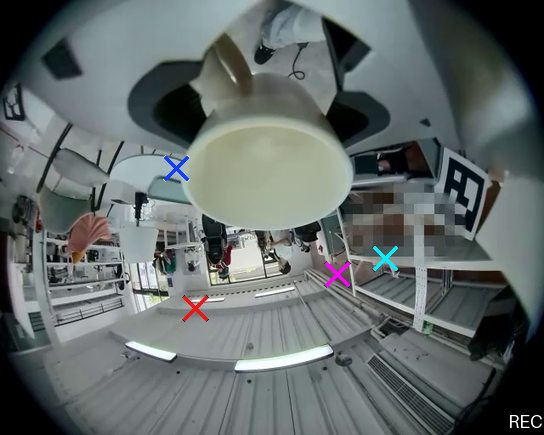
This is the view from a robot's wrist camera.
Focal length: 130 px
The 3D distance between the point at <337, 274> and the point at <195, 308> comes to 4.29 m.
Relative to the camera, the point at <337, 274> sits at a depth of 3.17 m.
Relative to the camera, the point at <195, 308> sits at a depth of 3.14 m.
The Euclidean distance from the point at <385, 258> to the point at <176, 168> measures 1.72 m.
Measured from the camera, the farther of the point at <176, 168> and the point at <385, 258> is the point at <385, 258>.
